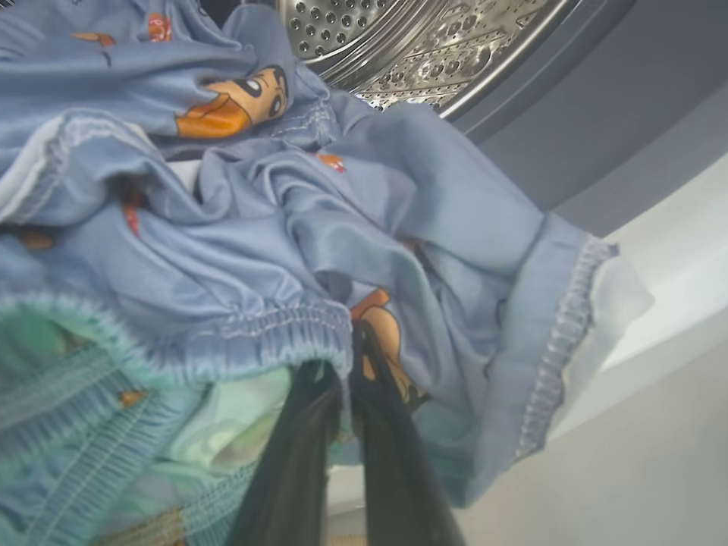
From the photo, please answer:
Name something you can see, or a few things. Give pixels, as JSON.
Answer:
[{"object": "perforated steel drum", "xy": [415, 52]}, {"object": "bunched folds", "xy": [249, 227]}]

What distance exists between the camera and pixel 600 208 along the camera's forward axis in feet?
0.32

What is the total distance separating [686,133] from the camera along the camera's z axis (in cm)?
9.0

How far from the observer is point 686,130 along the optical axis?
0.09m

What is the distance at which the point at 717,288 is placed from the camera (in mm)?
141

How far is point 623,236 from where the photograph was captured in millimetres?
120
